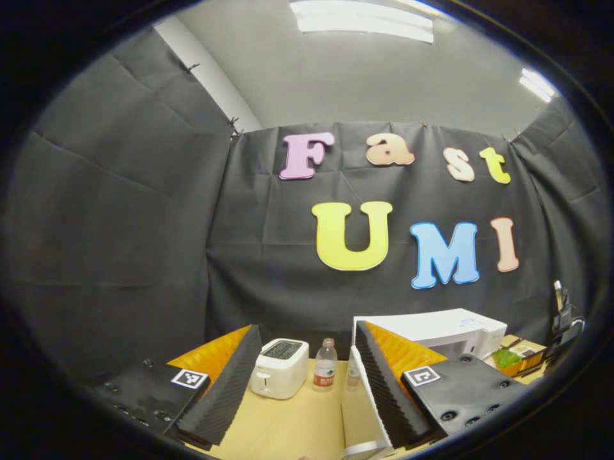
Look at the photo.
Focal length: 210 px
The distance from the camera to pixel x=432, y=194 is 0.850 metres.
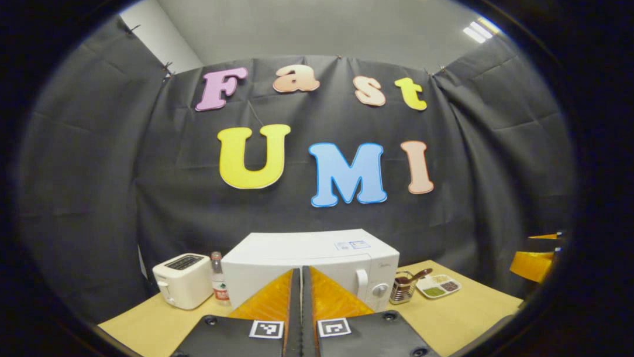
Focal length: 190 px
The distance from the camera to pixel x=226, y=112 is 0.855 metres.
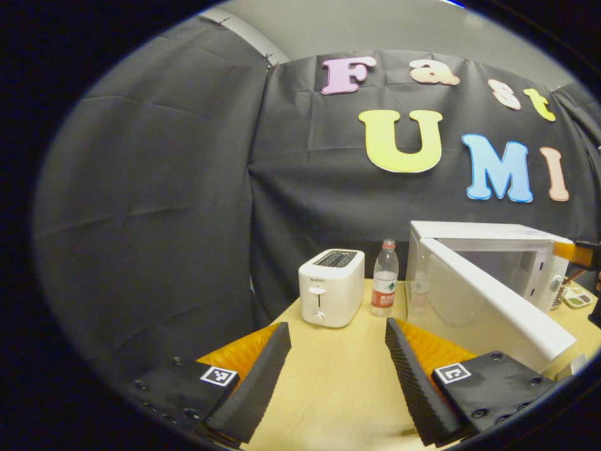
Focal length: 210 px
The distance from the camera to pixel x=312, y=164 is 0.788 metres.
